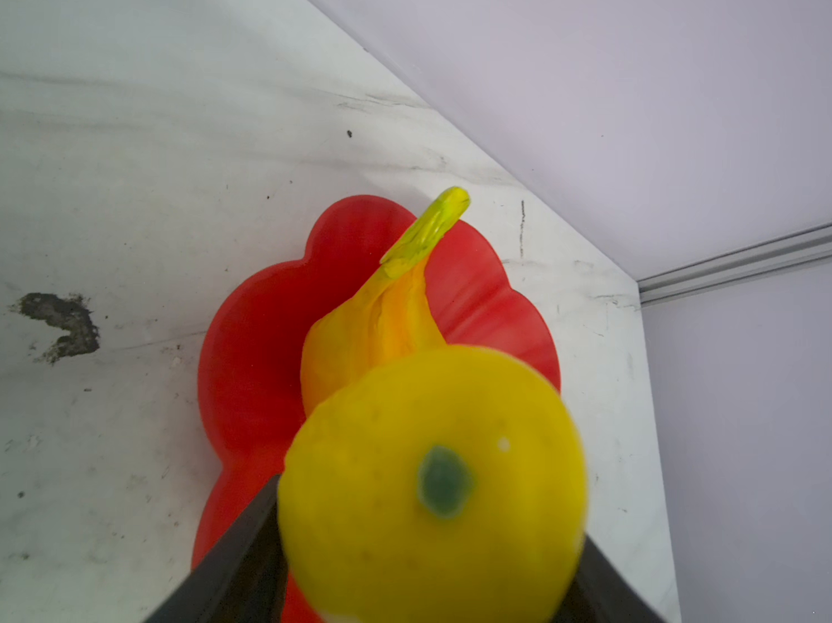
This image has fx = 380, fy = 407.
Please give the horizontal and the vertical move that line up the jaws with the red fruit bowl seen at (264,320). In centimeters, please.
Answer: left 6.2 centimetres / up 0.1 centimetres
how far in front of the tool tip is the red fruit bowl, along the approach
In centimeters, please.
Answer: 8.0 centimetres
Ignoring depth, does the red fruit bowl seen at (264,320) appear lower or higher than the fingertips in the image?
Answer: higher
